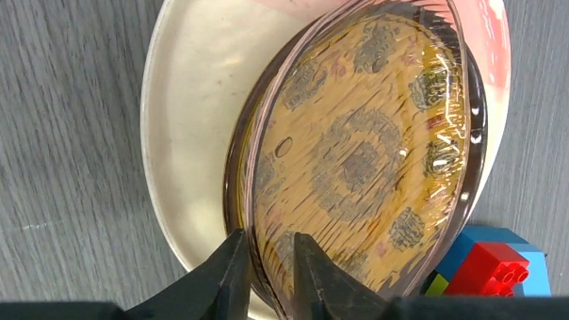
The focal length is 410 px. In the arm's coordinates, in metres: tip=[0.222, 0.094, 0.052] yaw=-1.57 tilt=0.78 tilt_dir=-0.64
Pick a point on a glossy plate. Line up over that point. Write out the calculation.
Glossy plate: pixel (188, 153)
Where the gripper would land: (254, 232)
Offset right in the picture ≈ -0.020 m
Offset up in the picture ≈ 0.030 m
Picture right, in the arm's axes = (cos(yaw), sin(yaw)) = (cos(-1.57), sin(-1.57)) = (0.001, -1.000)
Picture up, in the arm's axes = (-sin(yaw), cos(yaw)) = (1.000, 0.001)
Move = offset right · picture right + offset up · picture up = -0.020 · (0.001, -1.000) + 0.030 · (1.000, 0.001) = (0.030, 0.020) m
Goal = tip + move = (0.222, 0.094) + (0.030, 0.020) = (0.252, 0.114) m
Length of the move = √(0.030² + 0.020²) = 0.036 m
Lined up before the move (within 0.02 m)? 0.036 ≥ 0.02, so no
